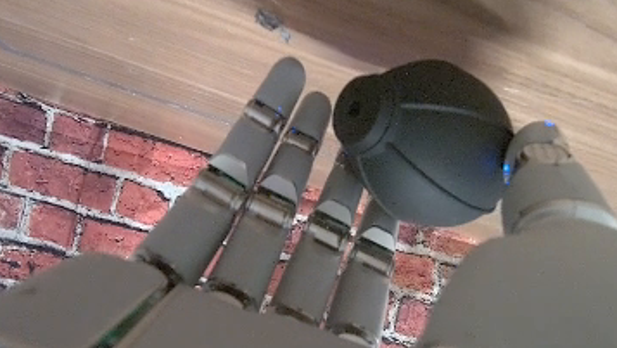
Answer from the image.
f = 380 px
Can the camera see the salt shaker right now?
no
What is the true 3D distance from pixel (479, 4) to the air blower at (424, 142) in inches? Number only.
1.9
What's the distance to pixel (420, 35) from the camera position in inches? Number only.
6.1
